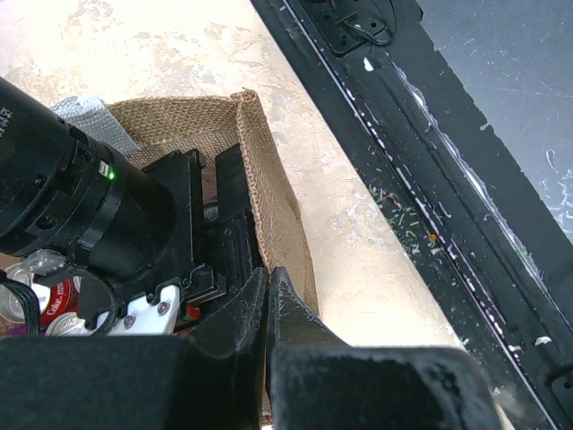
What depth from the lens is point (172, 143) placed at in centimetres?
19.9

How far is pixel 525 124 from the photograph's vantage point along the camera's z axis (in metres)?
0.376

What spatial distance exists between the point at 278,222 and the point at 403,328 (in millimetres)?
252

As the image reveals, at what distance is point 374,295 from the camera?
385mm

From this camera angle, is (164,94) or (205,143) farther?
(164,94)

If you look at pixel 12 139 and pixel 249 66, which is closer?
pixel 12 139

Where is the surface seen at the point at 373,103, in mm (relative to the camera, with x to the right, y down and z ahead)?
(97, -134, 406)

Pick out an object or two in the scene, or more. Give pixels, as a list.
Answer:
- woven wall [273, 202]

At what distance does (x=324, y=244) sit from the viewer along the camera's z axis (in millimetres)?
398

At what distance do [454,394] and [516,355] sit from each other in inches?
16.31

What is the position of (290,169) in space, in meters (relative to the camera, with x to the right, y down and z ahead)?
(-0.001, -0.057, 0.412)

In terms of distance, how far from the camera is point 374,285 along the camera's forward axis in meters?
0.386

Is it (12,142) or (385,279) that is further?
(385,279)

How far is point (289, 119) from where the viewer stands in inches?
16.55

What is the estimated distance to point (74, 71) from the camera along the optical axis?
1.533 ft

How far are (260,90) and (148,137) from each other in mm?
264

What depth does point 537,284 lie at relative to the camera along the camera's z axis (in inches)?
14.17

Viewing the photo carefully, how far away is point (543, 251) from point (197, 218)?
0.366 meters
